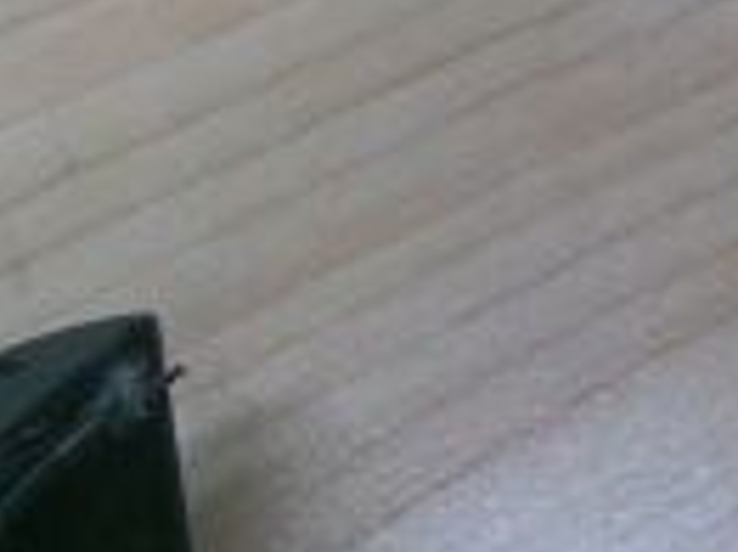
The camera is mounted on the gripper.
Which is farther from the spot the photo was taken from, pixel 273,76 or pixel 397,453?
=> pixel 273,76
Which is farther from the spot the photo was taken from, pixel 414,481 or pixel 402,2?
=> pixel 402,2
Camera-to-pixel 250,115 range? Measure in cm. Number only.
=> 14.8
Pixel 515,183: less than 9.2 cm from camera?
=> No
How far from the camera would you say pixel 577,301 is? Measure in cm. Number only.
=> 13.3
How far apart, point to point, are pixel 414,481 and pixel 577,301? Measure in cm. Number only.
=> 2.6
